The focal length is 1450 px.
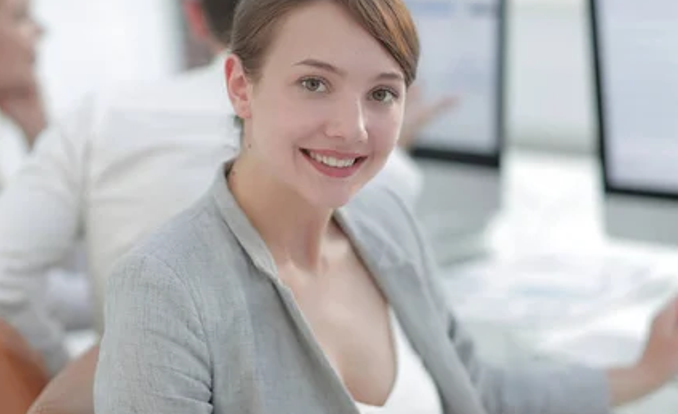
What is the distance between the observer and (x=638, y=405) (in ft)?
6.24

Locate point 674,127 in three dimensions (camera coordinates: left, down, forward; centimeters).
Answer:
(-55, -13, 238)

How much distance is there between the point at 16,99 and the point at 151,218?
1.15 m

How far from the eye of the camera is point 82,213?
201cm

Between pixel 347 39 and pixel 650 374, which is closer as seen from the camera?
pixel 347 39

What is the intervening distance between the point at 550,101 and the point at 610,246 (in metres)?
2.89

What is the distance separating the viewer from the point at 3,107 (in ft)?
9.77

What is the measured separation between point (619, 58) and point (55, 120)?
96 cm

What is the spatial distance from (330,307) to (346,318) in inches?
1.0

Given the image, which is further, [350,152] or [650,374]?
[650,374]

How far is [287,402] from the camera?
1.48 meters

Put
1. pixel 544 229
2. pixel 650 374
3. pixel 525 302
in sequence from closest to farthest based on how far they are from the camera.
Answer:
1. pixel 650 374
2. pixel 525 302
3. pixel 544 229

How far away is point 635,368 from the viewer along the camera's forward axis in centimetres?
188

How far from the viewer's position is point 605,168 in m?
2.51

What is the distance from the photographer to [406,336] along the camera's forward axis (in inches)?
67.0

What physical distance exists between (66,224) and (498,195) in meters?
1.10

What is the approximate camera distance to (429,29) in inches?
111

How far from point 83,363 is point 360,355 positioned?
31cm

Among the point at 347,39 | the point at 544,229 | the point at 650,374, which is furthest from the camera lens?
the point at 544,229

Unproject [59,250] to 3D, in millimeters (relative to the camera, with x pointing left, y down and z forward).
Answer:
(386, 60, 1989)

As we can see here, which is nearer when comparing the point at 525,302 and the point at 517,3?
the point at 525,302

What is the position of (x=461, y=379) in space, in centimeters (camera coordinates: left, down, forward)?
(-14, 20, 171)

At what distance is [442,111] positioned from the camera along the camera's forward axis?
2.84 m
